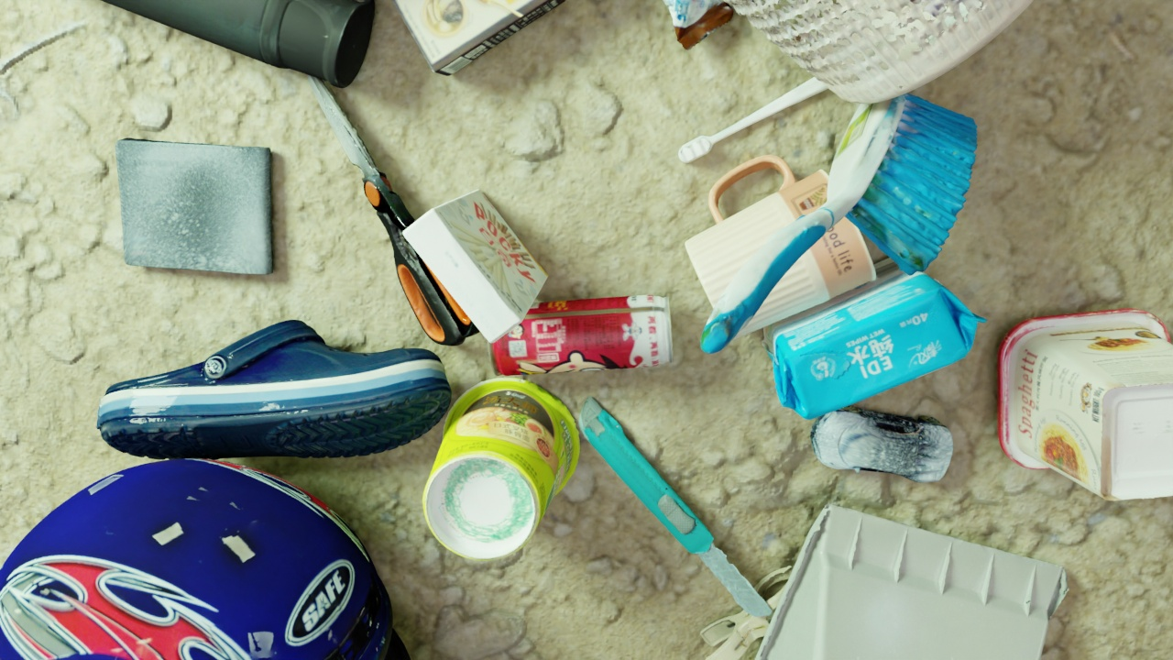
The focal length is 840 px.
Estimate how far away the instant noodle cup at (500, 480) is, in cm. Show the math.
Edge pixels: (545, 390), (443, 545)
True size across the view ≈ 13.7 cm
Size in the image = √((545 − 443)² + (545 − 390)²) = 186 px
Distance from the camera = focal length × true size / size in the image = 840 × 13.7 / 186 = 61.9 cm
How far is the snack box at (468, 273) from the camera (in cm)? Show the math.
Edge pixels: (433, 207), (522, 321)
True size across the view ≈ 9.6 cm
Size in the image = √((522 − 433)² + (321 − 207)²) = 145 px
Distance from the camera = focal length × true size / size in the image = 840 × 9.6 / 145 = 55.6 cm
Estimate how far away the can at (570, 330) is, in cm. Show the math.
Edge pixels: (491, 345), (671, 334)
True size across the view ≈ 13.4 cm
Size in the image = √((671 − 491)² + (345 − 334)²) = 180 px
Distance from the camera = focal length × true size / size in the image = 840 × 13.4 / 180 = 62.5 cm
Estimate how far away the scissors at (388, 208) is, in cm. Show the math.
Edge pixels: (308, 79), (460, 343)
True size across the view ≈ 21.9 cm
Size in the image = √((460 − 308)² + (343 − 79)²) = 305 px
Distance from the camera = focal length × true size / size in the image = 840 × 21.9 / 305 = 60.3 cm
